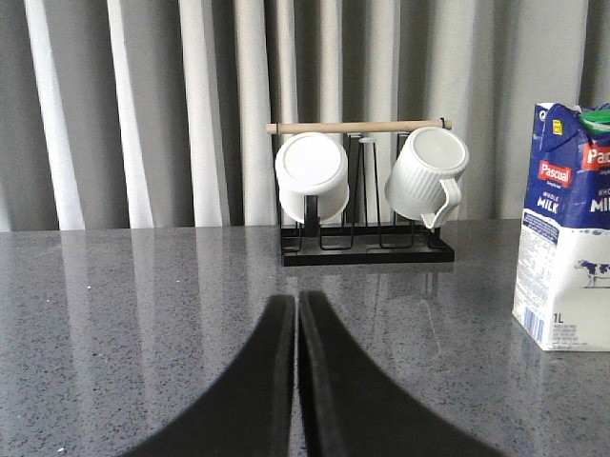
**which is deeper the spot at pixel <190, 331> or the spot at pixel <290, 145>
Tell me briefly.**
I'd go with the spot at pixel <290, 145>.

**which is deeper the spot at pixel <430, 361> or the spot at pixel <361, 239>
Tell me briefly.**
I'd go with the spot at pixel <361, 239>.

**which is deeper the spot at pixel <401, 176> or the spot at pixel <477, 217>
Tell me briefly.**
I'd go with the spot at pixel <477, 217>.

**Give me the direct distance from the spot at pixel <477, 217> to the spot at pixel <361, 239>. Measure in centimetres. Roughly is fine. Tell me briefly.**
About 24 centimetres apart.

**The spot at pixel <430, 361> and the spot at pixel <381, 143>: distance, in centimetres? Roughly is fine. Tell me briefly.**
~41 centimetres

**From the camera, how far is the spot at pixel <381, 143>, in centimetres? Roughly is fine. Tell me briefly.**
Somewhere near 72 centimetres.

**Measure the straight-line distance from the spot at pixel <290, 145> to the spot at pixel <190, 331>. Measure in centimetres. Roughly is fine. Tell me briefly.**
Just about 25 centimetres.

